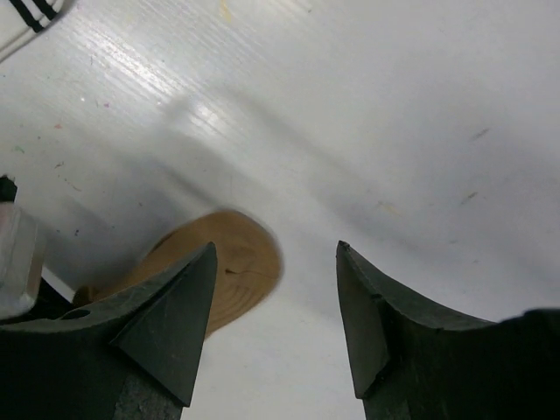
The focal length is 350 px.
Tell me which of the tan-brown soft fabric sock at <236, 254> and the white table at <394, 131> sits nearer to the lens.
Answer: Pretty sure it's the white table.
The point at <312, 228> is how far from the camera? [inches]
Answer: Looks like 8.6 inches.
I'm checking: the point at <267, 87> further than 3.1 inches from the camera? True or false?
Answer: true
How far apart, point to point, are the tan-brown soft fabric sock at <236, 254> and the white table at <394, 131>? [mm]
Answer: ~124 millimeters
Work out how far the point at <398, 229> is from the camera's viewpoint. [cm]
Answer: Roughly 20.9 centimeters.
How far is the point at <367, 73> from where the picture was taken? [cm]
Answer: 17.9 centimeters.
